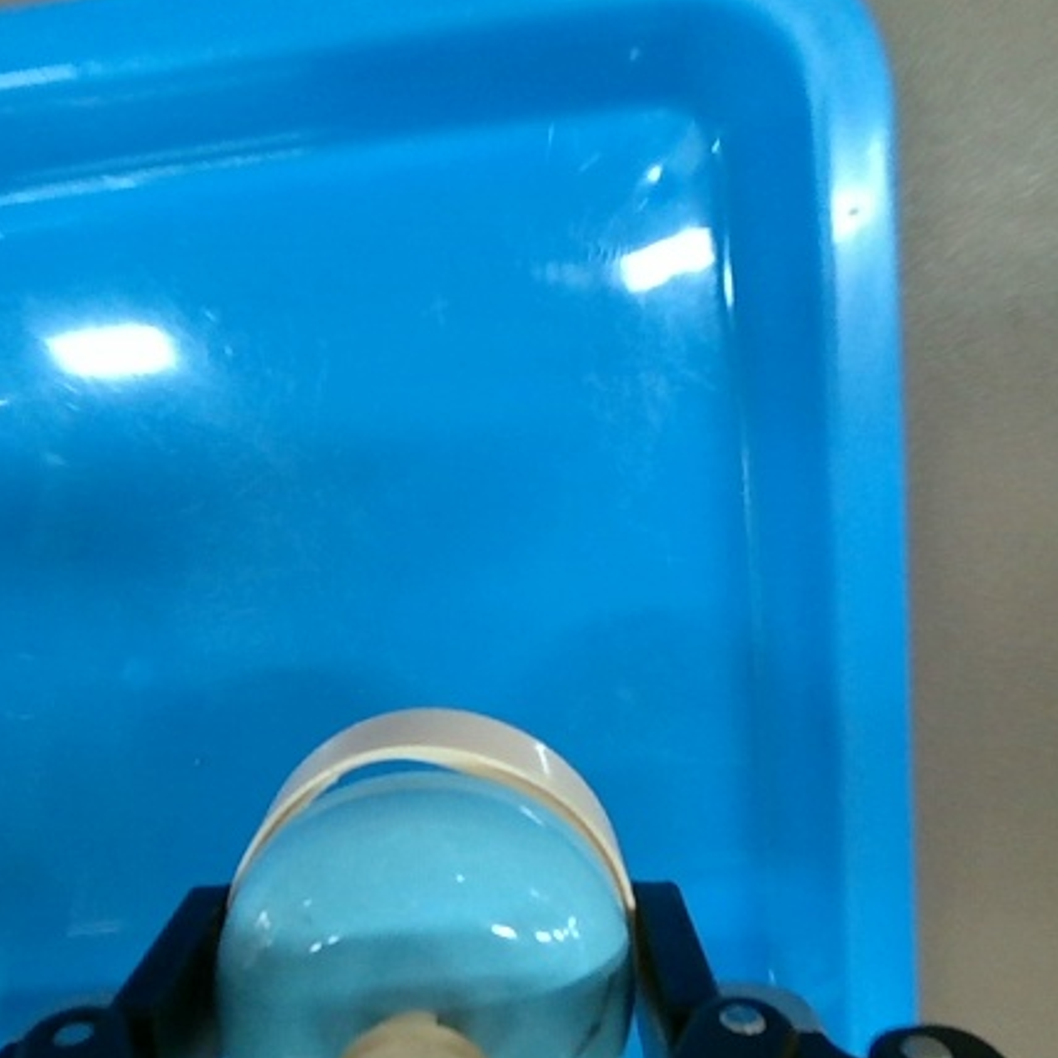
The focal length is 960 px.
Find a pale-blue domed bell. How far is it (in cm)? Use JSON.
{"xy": [423, 970], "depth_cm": 11.6}
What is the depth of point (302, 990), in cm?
11.9
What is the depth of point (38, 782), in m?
0.235
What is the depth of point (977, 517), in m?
0.210
